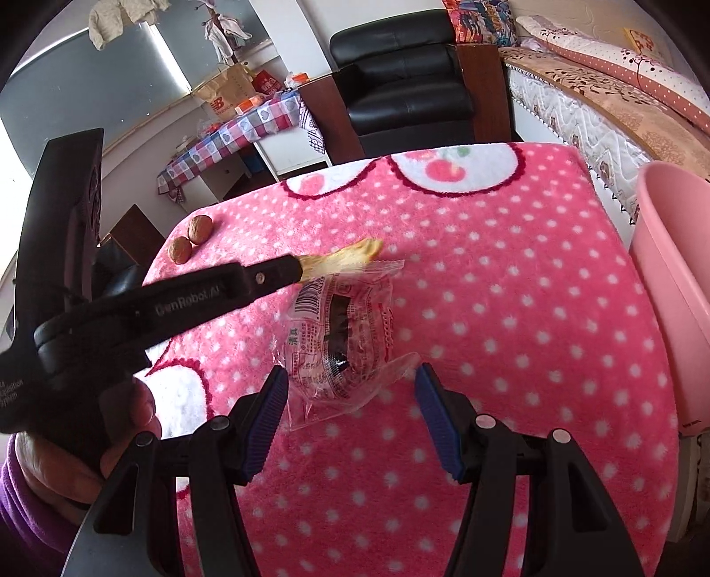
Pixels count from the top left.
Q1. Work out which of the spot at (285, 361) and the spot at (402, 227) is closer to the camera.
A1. The spot at (285, 361)

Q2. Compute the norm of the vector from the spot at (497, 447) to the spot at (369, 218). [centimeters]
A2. Roughly 18.1 centimeters

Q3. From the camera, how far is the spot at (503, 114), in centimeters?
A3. Roughly 84.7 centimeters

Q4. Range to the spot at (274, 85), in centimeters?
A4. Roughly 144.1 centimeters

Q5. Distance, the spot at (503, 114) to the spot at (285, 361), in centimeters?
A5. Roughly 130.0 centimeters

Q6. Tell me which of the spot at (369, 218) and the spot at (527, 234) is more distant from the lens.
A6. The spot at (369, 218)

